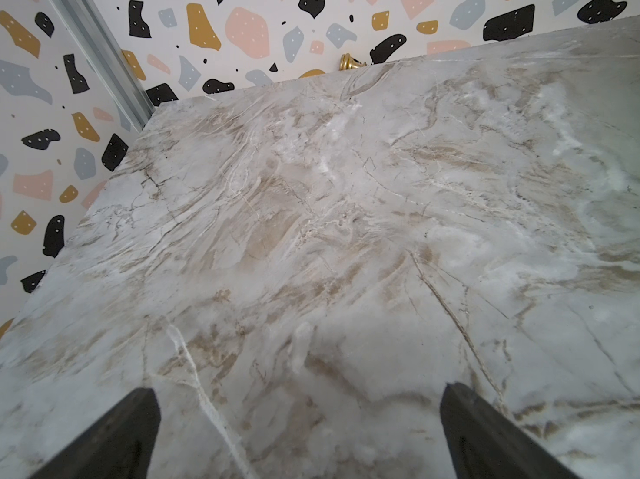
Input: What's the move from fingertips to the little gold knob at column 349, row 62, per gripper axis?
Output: right: 2.6 inches, up: 4.0 inches, forward: 15.5 inches
